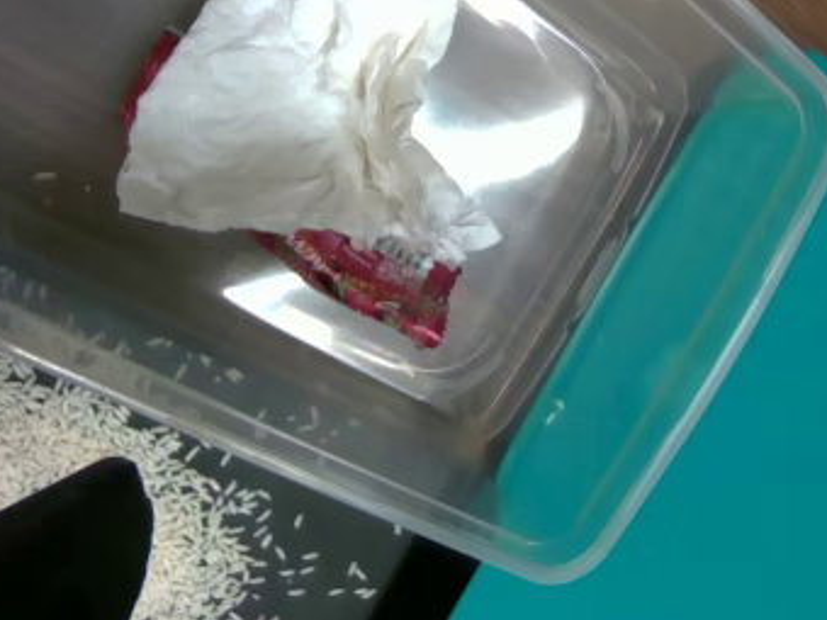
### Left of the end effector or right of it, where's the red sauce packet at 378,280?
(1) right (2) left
(2) left

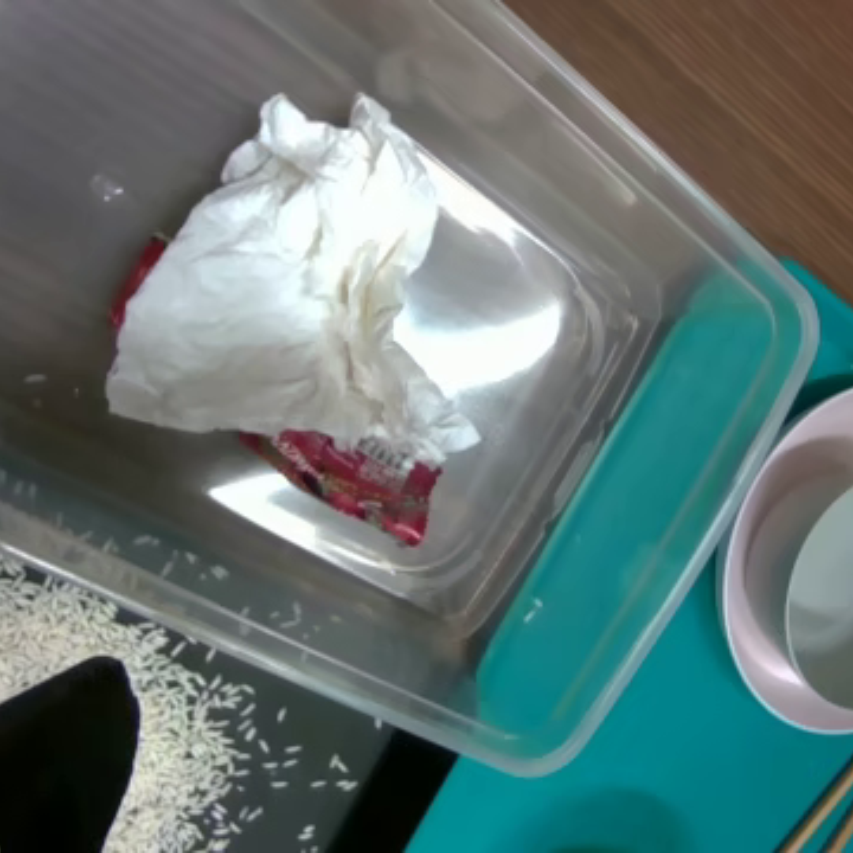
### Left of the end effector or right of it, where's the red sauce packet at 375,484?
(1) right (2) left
(2) left

